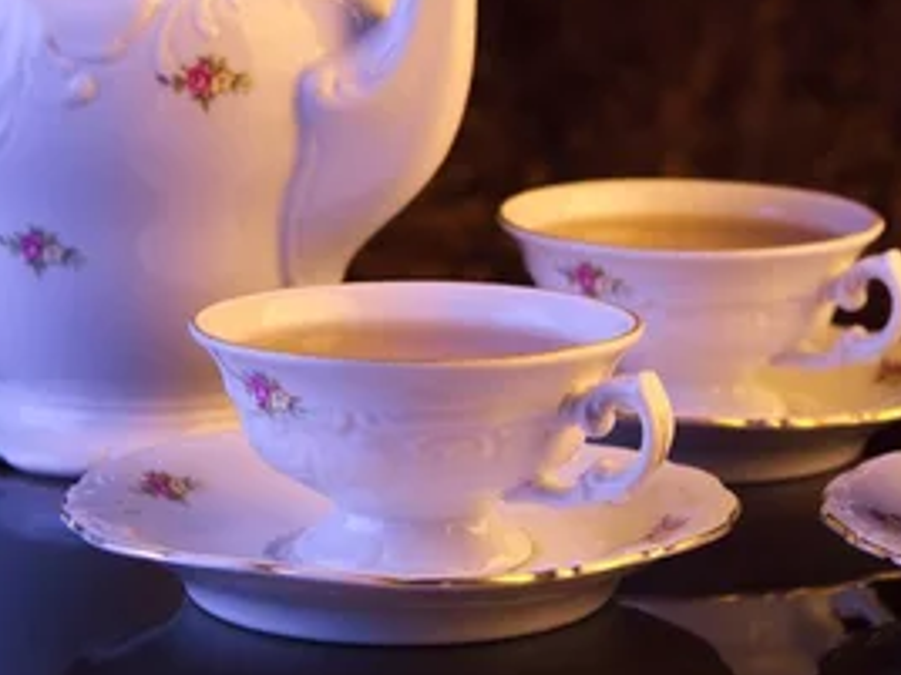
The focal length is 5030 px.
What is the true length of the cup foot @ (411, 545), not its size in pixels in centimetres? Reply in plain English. The longest measurement of the cup foot @ (411, 545) is around 5.7 centimetres.
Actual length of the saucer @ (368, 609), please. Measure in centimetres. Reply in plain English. Measured along its longest side, the saucer @ (368, 609) is about 15.3 centimetres.
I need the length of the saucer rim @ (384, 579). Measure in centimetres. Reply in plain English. The physical length of the saucer rim @ (384, 579) comes to roughly 15.4 centimetres.
